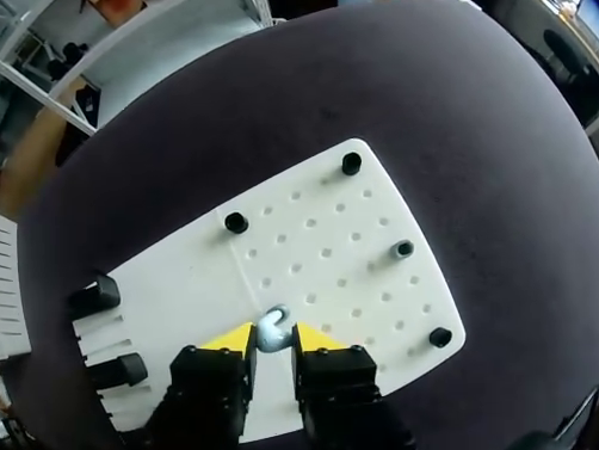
closer one (the surface at (222, 29), the surface at (103, 300)):
The surface at (103, 300)
the surface at (135, 91) depth from viewpoint:
41.1 inches
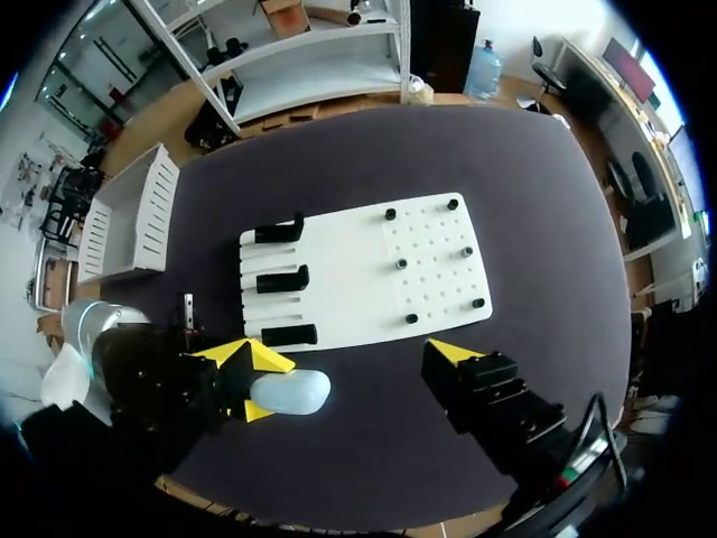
closer one (the surface at (277, 410), the board located at (347, 259)):
The surface at (277, 410)
the surface at (340, 58) depth from viewpoint:
48.8 inches
